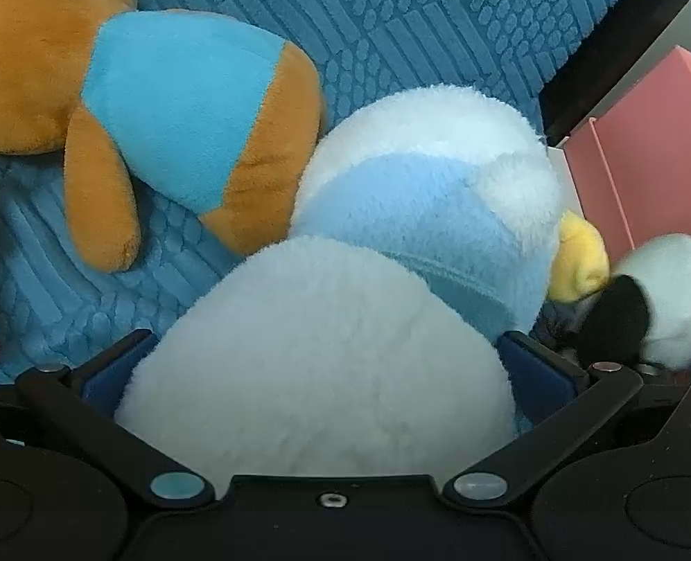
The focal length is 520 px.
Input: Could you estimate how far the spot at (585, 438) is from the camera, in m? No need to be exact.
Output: 0.07m
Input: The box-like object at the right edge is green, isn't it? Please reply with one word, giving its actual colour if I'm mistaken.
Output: Pink
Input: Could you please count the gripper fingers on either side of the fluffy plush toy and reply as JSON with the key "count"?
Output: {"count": 2}
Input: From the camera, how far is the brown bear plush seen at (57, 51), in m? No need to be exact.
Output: 0.16m
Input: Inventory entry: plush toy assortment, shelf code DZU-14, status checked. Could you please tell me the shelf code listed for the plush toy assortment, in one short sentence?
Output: The shelf code is DZU-14.
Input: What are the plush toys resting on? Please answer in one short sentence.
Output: They are resting on a blue fabric with a raised, textured pattern.
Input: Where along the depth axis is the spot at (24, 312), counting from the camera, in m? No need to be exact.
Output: 0.18m
